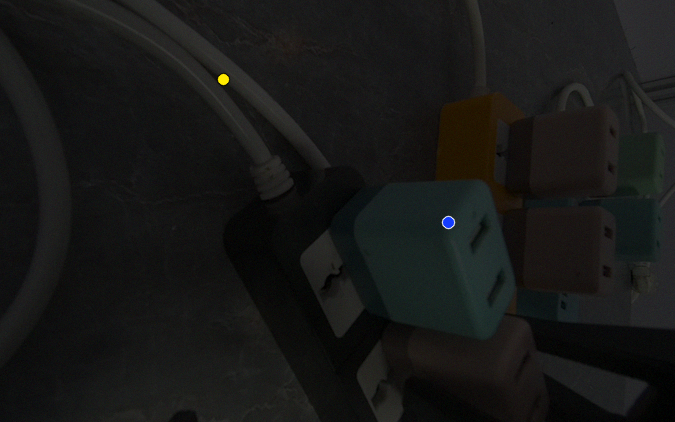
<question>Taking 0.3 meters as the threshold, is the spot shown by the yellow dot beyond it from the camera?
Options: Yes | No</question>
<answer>No</answer>
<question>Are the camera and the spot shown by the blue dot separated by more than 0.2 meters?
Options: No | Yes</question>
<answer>No</answer>
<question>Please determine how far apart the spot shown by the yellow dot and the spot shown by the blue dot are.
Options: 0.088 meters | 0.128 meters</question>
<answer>0.088 meters</answer>
